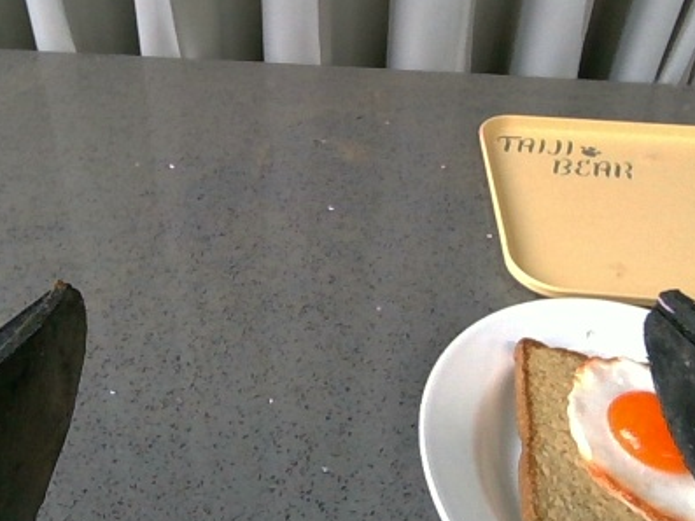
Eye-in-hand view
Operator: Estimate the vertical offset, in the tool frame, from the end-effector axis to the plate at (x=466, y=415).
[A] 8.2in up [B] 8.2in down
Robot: [B] 8.2in down
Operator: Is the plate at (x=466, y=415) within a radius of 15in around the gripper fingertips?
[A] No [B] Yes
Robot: [B] Yes
